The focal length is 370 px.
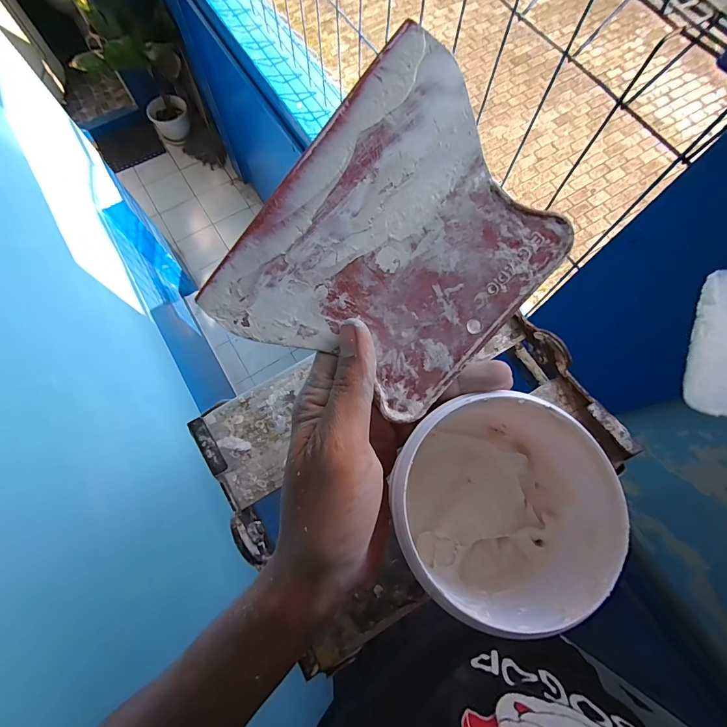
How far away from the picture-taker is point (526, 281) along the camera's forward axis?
7.30 inches

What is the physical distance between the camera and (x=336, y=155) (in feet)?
0.594

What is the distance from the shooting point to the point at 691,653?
78.0cm

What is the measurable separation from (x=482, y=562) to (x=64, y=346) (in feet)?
3.160

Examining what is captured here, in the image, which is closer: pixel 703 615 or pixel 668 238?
pixel 668 238

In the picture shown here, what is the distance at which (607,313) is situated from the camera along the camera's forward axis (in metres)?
0.512

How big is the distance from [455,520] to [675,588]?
2.859 feet

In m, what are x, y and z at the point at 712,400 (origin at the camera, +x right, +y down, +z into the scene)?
(0.113, 0.012, 0.120)

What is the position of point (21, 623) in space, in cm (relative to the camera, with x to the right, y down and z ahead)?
(-46.9, 35.7, 50.5)

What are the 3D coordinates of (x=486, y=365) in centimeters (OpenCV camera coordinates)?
(6.4, 0.1, 19.3)

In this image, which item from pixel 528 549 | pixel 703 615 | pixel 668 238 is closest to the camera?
pixel 528 549

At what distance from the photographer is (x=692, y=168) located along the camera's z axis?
0.358 metres

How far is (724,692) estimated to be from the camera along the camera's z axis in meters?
0.750

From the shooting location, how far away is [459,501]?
26.6 centimetres

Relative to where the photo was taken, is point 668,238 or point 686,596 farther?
point 686,596

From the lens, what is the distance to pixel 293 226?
18.6 cm

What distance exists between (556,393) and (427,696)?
0.272 meters

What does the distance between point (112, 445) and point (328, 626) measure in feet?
2.555

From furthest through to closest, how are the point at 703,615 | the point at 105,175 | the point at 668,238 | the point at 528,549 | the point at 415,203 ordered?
the point at 105,175 > the point at 703,615 > the point at 668,238 > the point at 528,549 > the point at 415,203

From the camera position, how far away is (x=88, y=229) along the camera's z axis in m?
1.476

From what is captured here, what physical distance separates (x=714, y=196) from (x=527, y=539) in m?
0.371

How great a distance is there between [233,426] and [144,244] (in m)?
2.075

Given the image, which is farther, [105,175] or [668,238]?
[105,175]
